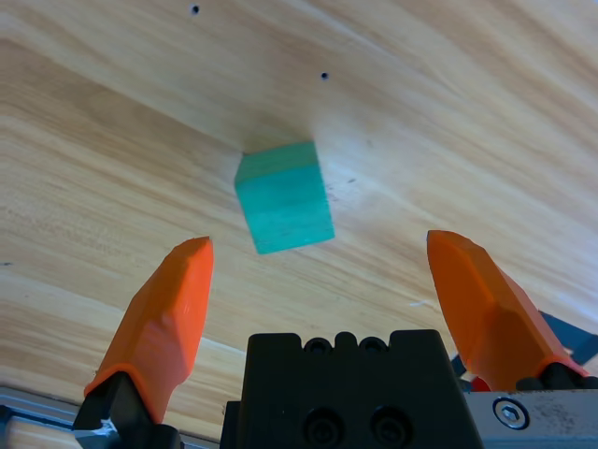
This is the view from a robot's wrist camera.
(1) Please tell me the depth of point (46, 207) as seen from the camera. Report lengths in meters.
Solution: 0.212m from the camera.
(2) Depth estimate for point (322, 27), please. Report lengths in meters.
Solution: The camera is 0.173m from point (322, 27).
(3) Is point (53, 62) at a shallower depth than point (497, 168)? (Y/N)
Solution: Y.
(4) Measure how far point (497, 168) and point (46, 207) are from each other. Report lengths in meters.
Solution: 0.262m or so.
